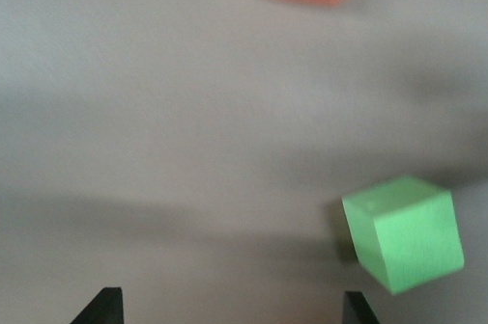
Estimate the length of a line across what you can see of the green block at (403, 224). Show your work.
Real size ≈ 8.1 cm
Endpoints: (389, 182), (423, 281)
Apparent size = √((423 − 389)² + (281 − 182)²) = 105 px
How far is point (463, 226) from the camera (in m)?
0.336
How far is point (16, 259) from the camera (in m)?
0.284
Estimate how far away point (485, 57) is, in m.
0.314
